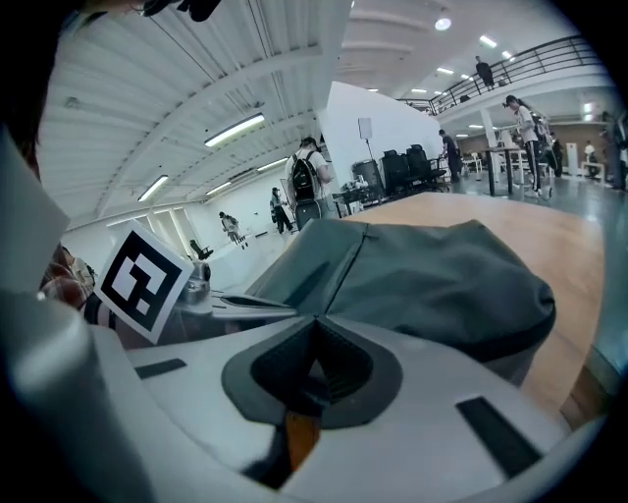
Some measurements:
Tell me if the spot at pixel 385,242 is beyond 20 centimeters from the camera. Yes
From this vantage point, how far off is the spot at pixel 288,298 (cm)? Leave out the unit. 23.2
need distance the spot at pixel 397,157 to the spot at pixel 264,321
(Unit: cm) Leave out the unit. 398.7
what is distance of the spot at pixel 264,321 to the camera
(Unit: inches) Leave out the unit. 5.6
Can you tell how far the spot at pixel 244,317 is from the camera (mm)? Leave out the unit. 128
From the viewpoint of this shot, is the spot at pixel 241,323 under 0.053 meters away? No
